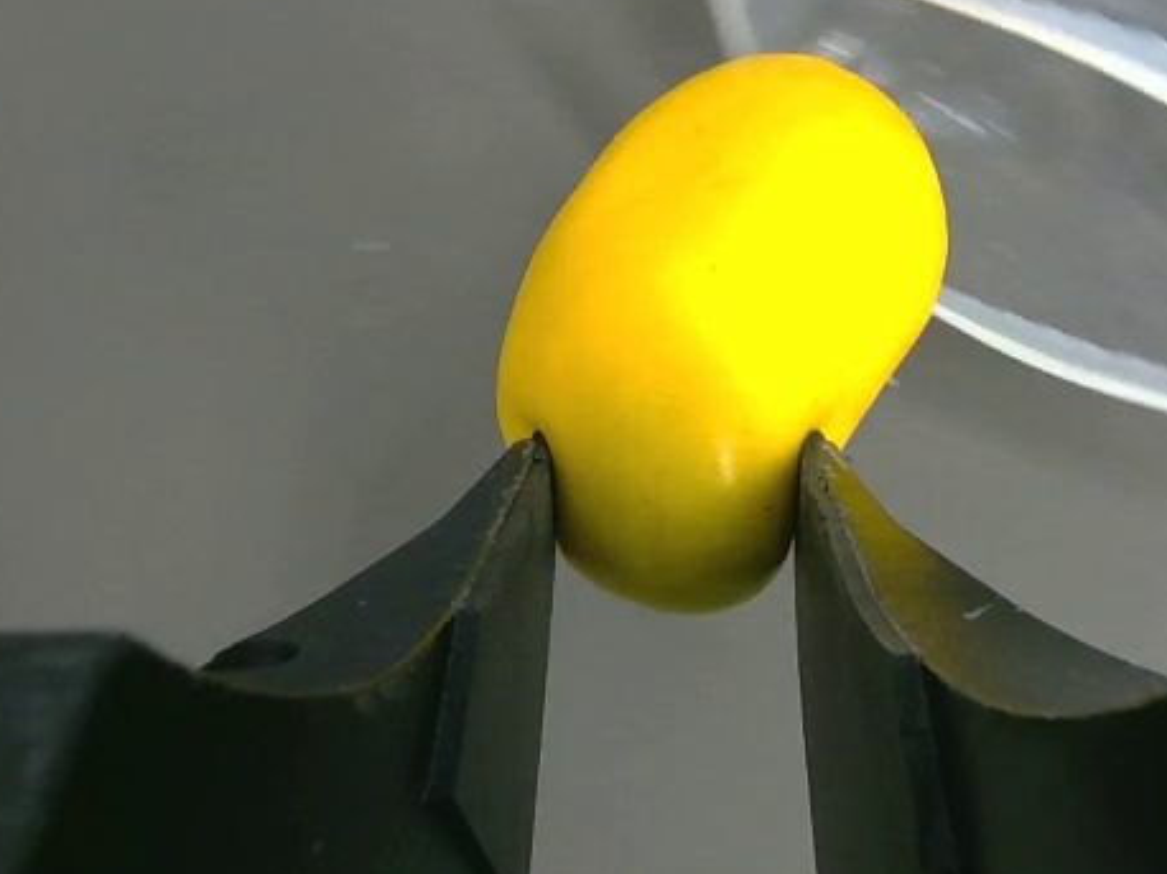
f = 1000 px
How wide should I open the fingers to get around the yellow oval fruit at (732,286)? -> 5.5 cm
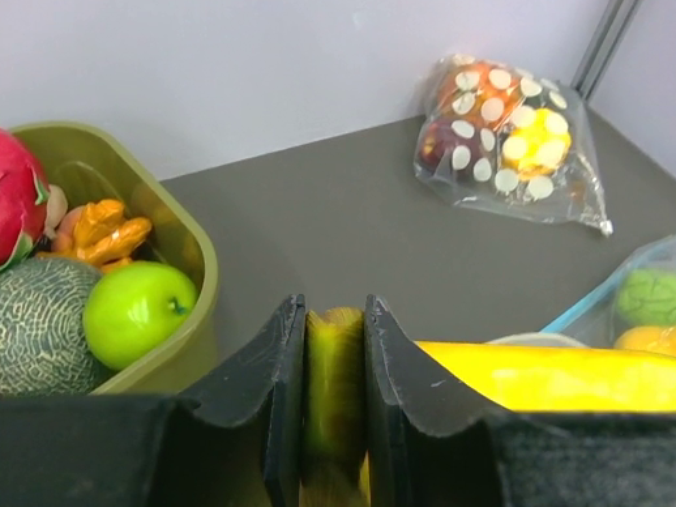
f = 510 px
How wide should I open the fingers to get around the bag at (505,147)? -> 22.5 cm
